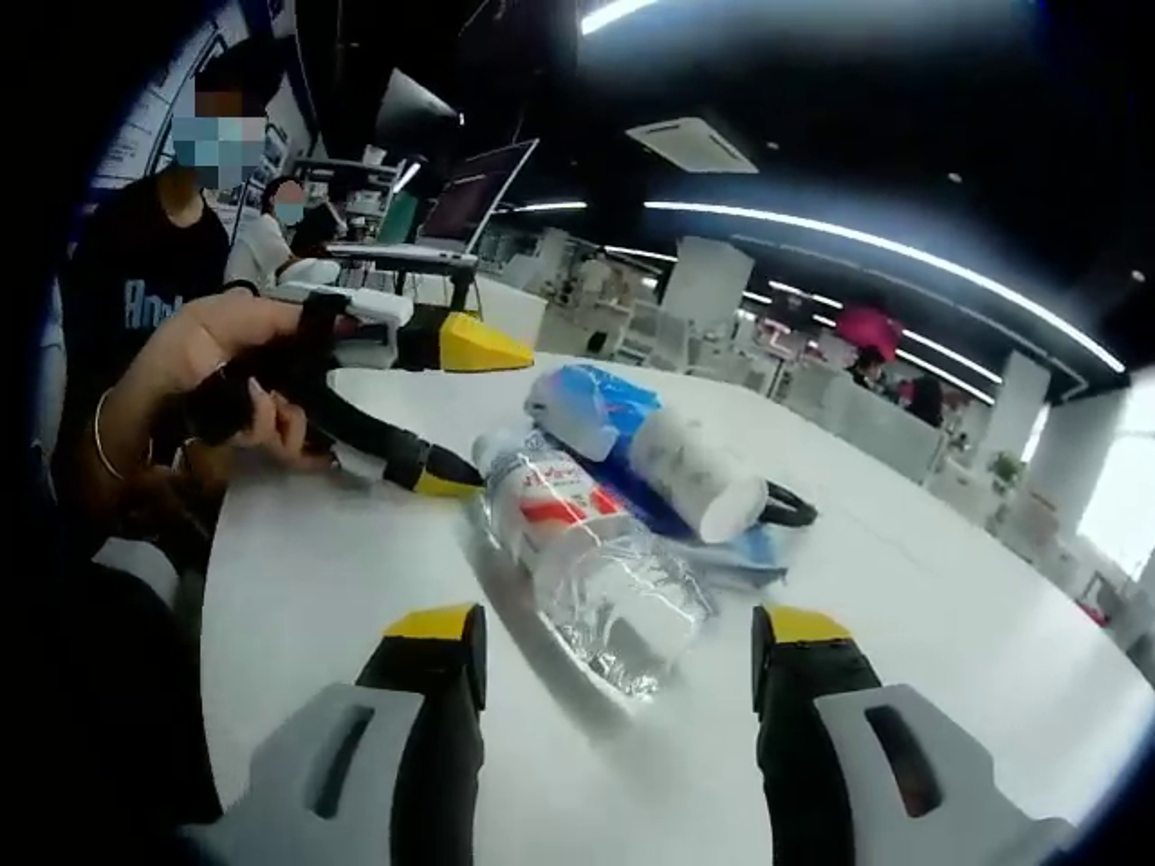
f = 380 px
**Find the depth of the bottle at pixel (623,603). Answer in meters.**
It's 0.130 m away.

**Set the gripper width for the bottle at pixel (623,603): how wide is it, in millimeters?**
That'd be about 57 mm.

